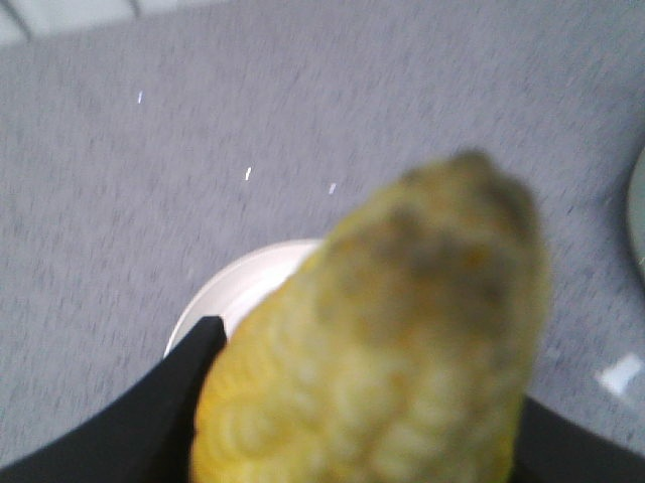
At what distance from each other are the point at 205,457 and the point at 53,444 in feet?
0.079

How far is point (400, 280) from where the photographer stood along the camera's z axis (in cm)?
6.2

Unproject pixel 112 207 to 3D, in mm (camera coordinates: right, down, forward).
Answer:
(-163, -10, 410)

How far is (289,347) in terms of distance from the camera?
2.94 inches

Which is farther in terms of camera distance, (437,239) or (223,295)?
(223,295)

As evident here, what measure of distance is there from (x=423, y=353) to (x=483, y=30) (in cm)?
46.0

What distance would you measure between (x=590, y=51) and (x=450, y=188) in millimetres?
453

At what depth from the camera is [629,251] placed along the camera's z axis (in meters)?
0.357

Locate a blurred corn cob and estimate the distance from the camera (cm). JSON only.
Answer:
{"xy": [404, 332], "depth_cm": 6.3}

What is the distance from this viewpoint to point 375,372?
0.233 feet

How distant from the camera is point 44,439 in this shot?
0.342 meters

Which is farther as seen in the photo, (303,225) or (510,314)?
(303,225)

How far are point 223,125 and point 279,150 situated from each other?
0.189 feet

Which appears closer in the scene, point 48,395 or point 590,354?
point 590,354

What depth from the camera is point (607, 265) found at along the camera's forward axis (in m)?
0.355

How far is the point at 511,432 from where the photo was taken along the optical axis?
7.1 centimetres

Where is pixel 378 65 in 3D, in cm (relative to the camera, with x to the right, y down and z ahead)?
(6.1, -13.9, 45.0)

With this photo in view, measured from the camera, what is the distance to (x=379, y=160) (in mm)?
407

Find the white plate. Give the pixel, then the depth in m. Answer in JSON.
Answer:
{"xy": [242, 291], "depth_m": 0.357}
